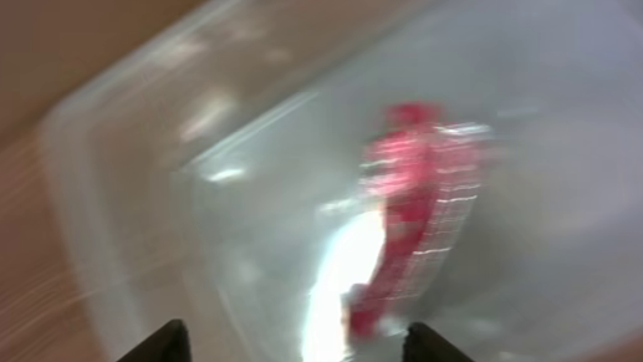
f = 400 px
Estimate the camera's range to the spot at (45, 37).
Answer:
0.290 meters
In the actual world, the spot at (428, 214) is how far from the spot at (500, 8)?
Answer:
0.137 meters
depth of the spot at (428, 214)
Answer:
0.243 meters
